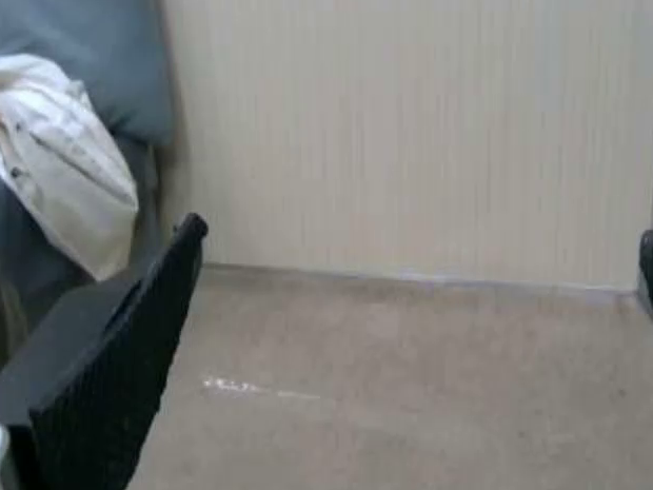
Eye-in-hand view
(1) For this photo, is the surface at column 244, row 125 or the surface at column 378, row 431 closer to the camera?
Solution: the surface at column 378, row 431
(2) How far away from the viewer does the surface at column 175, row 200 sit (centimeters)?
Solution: 135.7 centimeters
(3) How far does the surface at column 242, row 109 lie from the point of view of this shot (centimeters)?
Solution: 124.2 centimeters
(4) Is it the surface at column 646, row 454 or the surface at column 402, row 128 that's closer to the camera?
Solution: the surface at column 646, row 454
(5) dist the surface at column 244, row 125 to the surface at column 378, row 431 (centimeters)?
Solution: 69.5 centimeters
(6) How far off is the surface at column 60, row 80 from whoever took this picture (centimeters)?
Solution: 113.7 centimeters
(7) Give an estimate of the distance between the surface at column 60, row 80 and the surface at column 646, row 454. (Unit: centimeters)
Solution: 119.4 centimeters
